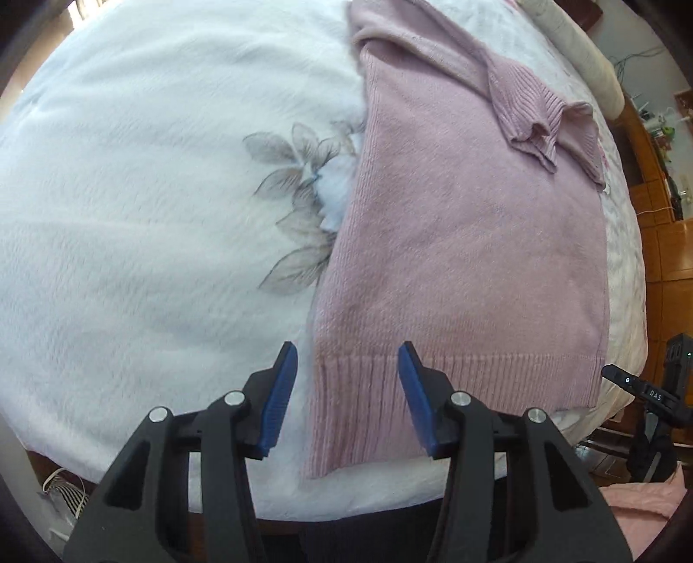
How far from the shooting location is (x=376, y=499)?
154 mm

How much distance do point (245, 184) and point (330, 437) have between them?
0.155 meters

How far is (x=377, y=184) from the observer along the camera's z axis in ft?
0.523

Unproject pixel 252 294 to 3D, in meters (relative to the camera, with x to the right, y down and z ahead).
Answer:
(-0.051, 0.005, 0.136)

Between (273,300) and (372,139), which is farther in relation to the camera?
(372,139)

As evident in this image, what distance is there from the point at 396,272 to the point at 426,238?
34 millimetres

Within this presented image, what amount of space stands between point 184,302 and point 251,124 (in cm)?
11.8

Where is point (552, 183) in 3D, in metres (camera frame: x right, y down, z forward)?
(0.254, -0.126, 0.240)

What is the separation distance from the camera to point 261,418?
0.229ft

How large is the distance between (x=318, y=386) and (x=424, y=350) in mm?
71

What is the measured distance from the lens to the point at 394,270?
162 millimetres

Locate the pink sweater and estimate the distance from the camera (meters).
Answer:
(468,243), 0.184 meters

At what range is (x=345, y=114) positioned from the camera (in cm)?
16.5

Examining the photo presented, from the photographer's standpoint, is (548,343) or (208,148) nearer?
(208,148)

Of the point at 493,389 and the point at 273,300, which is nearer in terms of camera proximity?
the point at 273,300

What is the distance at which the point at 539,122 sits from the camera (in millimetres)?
200

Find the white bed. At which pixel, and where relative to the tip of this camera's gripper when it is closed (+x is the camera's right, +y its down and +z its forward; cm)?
(143, 217), offset (-11.6, -7.3, -1.6)

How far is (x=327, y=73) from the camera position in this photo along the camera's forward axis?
16.5 centimetres

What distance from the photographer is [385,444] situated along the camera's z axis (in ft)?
0.493
